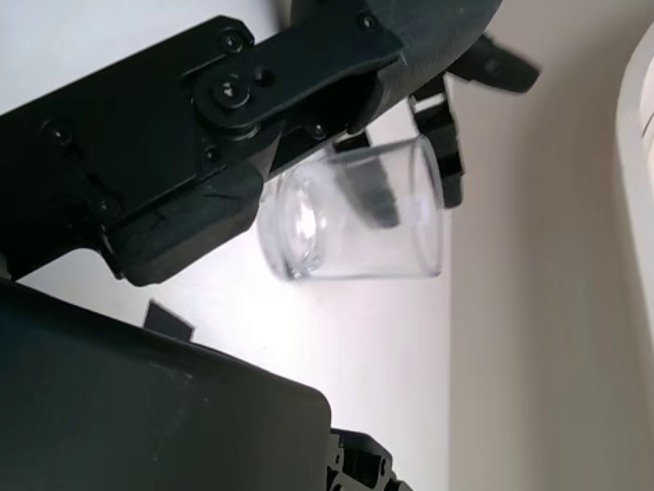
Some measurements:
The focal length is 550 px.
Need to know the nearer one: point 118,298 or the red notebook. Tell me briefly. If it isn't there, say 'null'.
null
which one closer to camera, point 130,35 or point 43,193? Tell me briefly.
For point 130,35 versus point 43,193, closer to the camera is point 43,193.
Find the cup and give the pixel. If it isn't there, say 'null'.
356,217
